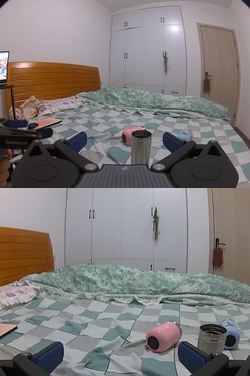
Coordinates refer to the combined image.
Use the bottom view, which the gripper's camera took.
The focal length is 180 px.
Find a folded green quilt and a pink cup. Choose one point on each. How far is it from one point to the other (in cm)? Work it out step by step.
Folded green quilt: at (146, 282), depth ≈ 119.9 cm
Pink cup: at (162, 336), depth ≈ 51.4 cm
Offset in the image plane ≈ 22.6 cm
Depth offset = 119.9 - 51.4 = 68.5 cm
Total distance = √(offset in the image plane² + depth offset²) = √(22.6² + 68.5²) = 72.1 cm
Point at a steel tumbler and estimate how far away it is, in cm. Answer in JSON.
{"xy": [211, 338], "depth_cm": 32.8}
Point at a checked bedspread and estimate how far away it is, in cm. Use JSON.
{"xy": [98, 321], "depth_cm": 78.9}
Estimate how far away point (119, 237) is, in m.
2.25
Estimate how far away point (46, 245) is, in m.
1.93
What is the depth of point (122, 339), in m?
0.59
